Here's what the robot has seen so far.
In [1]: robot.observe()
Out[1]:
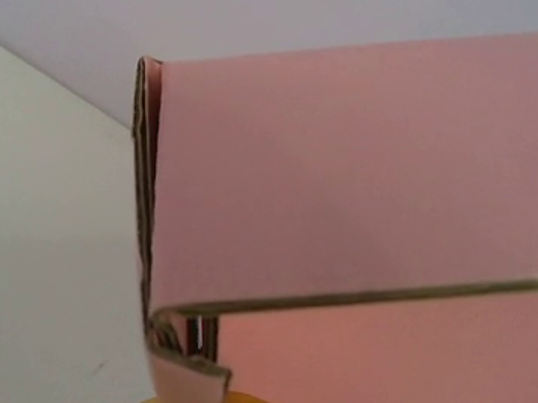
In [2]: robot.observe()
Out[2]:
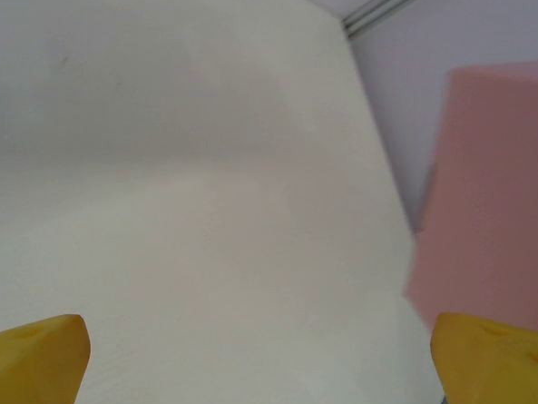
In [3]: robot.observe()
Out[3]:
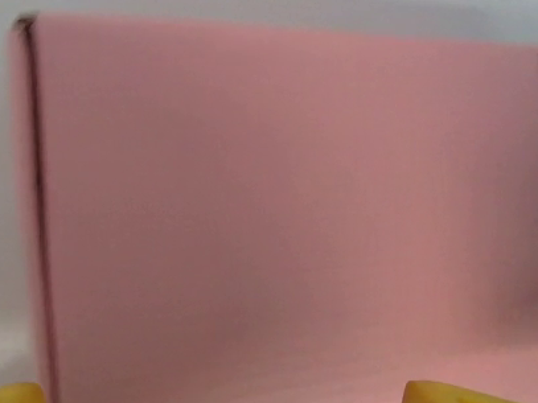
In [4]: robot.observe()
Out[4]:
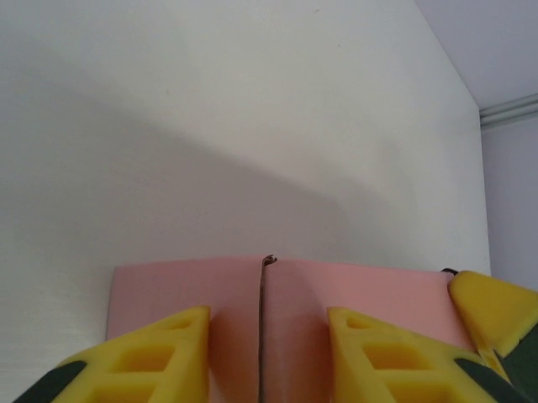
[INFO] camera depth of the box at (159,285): 12.5 cm
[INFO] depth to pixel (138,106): 17.4 cm
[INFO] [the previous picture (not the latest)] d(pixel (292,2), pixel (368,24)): 2.9 cm
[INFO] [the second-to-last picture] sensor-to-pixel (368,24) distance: 18.4 cm
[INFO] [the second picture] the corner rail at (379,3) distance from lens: 66.6 cm
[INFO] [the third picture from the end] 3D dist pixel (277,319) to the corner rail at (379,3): 61.8 cm
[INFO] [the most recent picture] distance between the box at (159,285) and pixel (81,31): 12.9 cm
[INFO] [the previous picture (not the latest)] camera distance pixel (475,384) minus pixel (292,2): -3.9 cm
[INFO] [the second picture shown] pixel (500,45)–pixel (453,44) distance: 7.0 cm
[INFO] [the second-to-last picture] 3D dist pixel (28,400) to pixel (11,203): 7.1 cm
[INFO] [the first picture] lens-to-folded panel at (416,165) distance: 7.2 cm
